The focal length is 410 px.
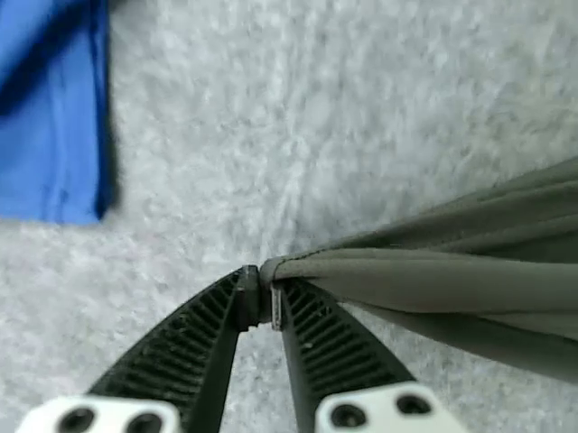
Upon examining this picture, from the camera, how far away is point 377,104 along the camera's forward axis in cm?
13.1

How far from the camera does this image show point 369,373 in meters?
0.09

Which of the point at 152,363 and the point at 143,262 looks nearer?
the point at 152,363

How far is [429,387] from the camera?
0.489 feet

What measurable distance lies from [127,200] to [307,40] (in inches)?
3.25

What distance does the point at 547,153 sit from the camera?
5.09 inches

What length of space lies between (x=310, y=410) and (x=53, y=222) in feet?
0.36

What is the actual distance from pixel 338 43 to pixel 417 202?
0.06 m

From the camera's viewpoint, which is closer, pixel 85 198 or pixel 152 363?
pixel 152 363

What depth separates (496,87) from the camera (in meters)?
0.13

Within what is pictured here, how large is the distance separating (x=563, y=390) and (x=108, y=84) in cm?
18.9

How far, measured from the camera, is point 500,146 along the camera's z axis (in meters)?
0.13

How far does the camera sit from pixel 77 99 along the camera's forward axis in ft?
0.44

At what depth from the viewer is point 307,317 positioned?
0.11 metres

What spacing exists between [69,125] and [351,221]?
0.10 m

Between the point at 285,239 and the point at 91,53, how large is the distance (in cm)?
8.7

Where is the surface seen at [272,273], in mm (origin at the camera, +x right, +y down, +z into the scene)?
(-2, 19, 125)

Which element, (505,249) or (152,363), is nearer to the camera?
(152,363)

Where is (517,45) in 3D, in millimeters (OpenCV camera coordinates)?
(71, -50, 124)

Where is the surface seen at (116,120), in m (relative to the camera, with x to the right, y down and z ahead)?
(-0.056, -0.031, 0.141)

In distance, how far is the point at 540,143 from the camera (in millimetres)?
129
